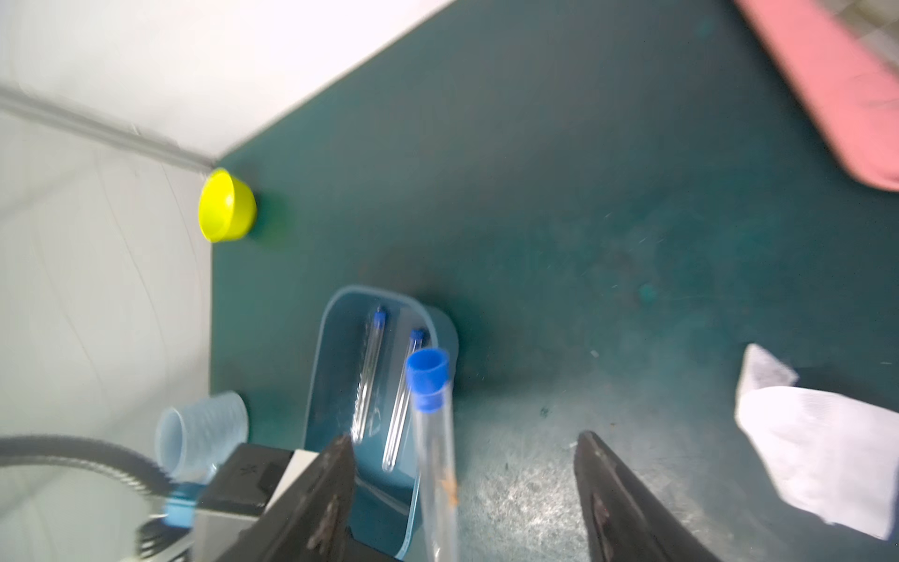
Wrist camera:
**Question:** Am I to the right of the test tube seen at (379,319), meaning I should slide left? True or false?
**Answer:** True.

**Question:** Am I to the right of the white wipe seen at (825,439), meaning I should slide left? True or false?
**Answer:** False.

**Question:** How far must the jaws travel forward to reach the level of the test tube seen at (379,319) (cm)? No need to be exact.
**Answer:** 27 centimetres.

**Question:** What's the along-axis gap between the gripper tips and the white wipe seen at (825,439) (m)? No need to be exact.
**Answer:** 0.08 metres.

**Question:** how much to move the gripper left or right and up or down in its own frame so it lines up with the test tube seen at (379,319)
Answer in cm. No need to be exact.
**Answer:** Left 10 centimetres, down 14 centimetres.

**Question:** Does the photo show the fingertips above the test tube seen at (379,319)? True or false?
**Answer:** False.

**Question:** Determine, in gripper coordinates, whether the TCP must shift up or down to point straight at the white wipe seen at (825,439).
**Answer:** Down.

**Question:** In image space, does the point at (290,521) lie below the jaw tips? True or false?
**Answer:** True.

